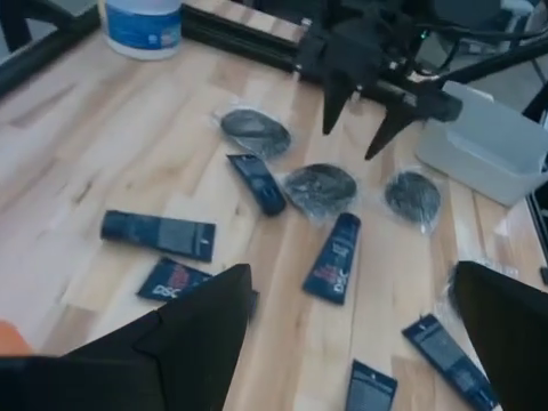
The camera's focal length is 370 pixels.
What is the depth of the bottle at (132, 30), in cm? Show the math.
Actual span ≈ 10.1 cm
Edges: (104, 30), (179, 30)
Span in pixels = 179 − 104 = 75 px
Depth = focal length × actual span / span in pixels = 370 × 10.1 / 75 = 49.8 cm
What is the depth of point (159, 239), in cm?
35.3
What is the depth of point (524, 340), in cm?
7.6
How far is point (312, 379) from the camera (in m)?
0.33
